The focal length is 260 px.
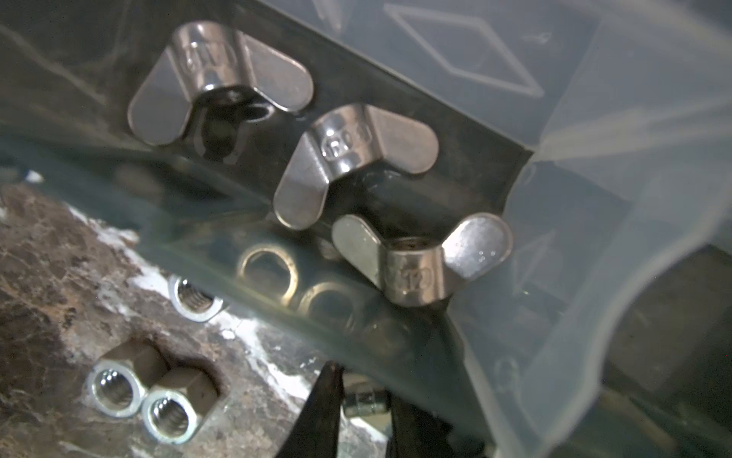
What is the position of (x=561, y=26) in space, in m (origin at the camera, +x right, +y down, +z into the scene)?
(0.062, -0.059, 0.081)

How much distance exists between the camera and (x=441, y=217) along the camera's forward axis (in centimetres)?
9.2

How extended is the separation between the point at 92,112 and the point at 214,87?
0.06 m

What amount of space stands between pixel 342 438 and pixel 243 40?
14.5 centimetres

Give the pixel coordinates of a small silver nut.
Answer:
[364,403]

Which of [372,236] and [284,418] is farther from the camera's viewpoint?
[284,418]

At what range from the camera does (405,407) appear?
69 millimetres

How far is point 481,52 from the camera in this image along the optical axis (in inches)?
3.29

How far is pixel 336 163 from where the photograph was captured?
0.08 metres

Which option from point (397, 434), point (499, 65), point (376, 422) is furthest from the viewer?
point (376, 422)

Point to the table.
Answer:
(48, 278)

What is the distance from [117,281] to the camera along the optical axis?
109mm

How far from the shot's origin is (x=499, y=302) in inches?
2.62

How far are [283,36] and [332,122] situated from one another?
4.0 centimetres

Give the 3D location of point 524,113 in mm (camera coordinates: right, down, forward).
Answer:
(52, -35, 85)

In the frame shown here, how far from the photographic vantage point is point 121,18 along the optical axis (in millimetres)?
89

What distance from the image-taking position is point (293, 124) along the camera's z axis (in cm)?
9.2

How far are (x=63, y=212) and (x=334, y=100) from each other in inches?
4.76

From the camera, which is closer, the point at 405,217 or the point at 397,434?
the point at 397,434
